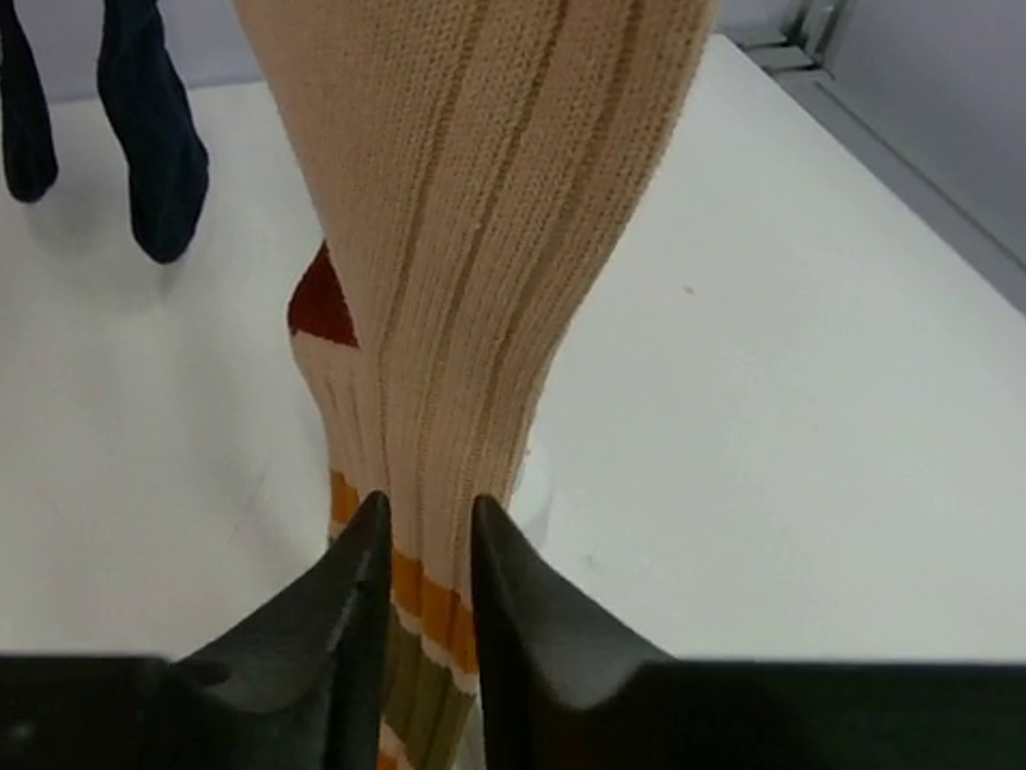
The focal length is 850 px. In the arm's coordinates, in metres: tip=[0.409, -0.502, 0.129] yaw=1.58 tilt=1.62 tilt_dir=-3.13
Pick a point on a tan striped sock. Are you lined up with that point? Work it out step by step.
Tan striped sock: pixel (489, 183)
Where the gripper would land, going straight down: (428, 525)
Gap right in the image ~ 0.003 m
Gap up in the image ~ 0.007 m
Image right, in the arm's axes = (cos(yaw), sin(yaw)) = (cos(1.58), sin(1.58)) = (-0.009, 1.000)
Image up, in the arm's axes = (-sin(yaw), cos(yaw)) = (-1.000, -0.009)
Move = gap right * image right + gap up * image up = 0.003 * (-0.009, 1.000) + 0.007 * (-1.000, -0.009) = (-0.007, 0.003) m
New position = tip + move = (0.409, -0.502) + (-0.007, 0.003) = (0.402, -0.499) m
Distance to move = sqrt((-0.007)**2 + 0.003**2) = 0.008 m
Lined up (within 0.02 m)? 0.008 < 0.02, so yes
